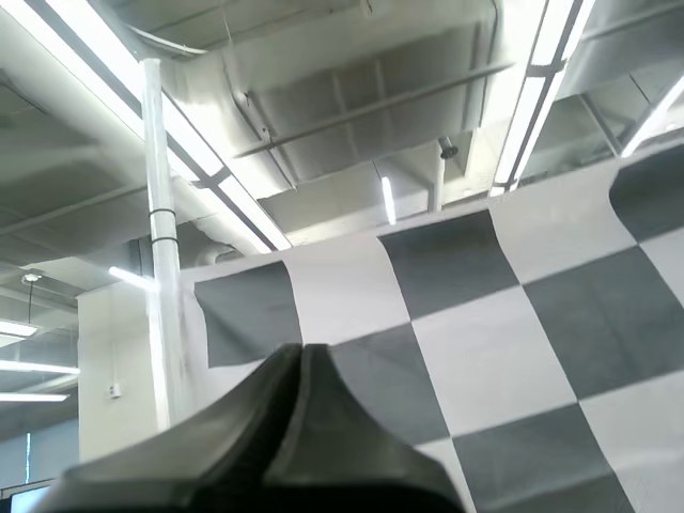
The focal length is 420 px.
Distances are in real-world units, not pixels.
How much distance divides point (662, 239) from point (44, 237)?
10.812 feet

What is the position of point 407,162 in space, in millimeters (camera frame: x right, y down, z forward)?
(449, -715, 3212)

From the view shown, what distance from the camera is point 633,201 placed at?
0.563m

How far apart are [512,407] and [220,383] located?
0.404 meters

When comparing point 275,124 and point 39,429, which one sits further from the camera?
point 39,429

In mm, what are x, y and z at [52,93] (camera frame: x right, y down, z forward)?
(-1374, -752, 1906)

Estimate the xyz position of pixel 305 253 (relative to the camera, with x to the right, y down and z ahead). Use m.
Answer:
(-0.070, -0.003, 0.663)

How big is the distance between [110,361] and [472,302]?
5.012m

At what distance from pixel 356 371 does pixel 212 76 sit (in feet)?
5.754

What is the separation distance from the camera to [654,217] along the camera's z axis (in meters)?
0.552

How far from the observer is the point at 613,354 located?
499mm

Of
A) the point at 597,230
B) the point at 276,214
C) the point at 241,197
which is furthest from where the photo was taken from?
the point at 276,214

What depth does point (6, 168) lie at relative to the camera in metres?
2.207

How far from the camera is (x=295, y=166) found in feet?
7.931

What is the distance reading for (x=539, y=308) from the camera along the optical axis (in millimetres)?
547

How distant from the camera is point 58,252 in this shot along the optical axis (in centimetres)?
292.2

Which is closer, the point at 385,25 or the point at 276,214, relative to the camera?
the point at 385,25

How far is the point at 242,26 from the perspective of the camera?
185.9 centimetres

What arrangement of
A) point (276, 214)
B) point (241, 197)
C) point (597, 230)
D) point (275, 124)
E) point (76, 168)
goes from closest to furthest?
point (597, 230), point (241, 197), point (275, 124), point (76, 168), point (276, 214)

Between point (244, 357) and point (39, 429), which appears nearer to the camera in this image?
point (244, 357)

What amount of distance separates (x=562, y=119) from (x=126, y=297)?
481.3cm

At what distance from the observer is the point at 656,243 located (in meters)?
0.536

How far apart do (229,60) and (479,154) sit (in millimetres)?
2174
